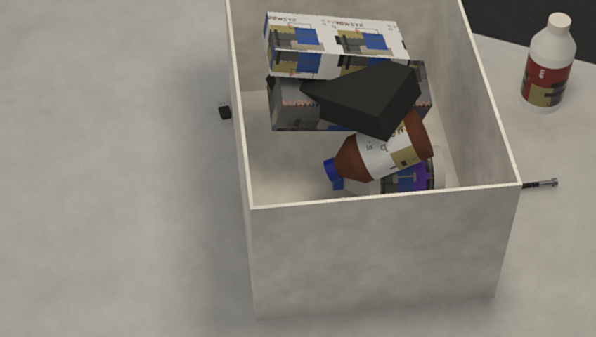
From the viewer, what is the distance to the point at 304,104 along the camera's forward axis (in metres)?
1.334

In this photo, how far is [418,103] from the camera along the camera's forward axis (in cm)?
137.1

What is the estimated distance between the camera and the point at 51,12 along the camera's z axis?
1.691 metres

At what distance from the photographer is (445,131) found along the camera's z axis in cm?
151.6

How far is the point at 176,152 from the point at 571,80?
595 millimetres

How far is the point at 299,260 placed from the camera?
4.043 feet

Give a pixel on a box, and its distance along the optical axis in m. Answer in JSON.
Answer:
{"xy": [328, 45], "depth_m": 1.327}

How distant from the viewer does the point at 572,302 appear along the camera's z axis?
133.6 centimetres

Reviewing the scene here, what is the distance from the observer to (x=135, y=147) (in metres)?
1.504

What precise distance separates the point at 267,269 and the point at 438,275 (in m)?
0.211

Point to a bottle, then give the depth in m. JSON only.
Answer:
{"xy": [548, 67], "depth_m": 1.480}

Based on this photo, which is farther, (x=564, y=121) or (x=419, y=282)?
(x=564, y=121)

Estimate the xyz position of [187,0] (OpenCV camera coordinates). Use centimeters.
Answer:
(-17.7, -26.9, 171.2)

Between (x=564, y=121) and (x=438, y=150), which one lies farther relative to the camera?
(x=564, y=121)

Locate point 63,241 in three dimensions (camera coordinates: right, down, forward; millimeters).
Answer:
(-305, 96, 1396)

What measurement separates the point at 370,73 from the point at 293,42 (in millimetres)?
103

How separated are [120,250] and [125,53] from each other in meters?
0.376

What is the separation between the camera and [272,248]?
120.8 cm
